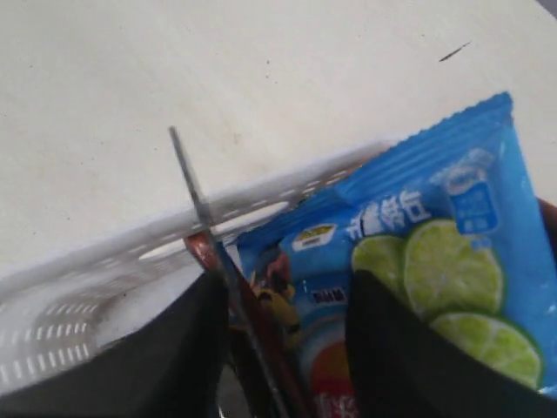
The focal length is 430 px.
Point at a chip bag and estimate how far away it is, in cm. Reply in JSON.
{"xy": [438, 217], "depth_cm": 9.8}
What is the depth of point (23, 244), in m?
0.193
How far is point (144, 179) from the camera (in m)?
0.207
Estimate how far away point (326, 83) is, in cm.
23.3
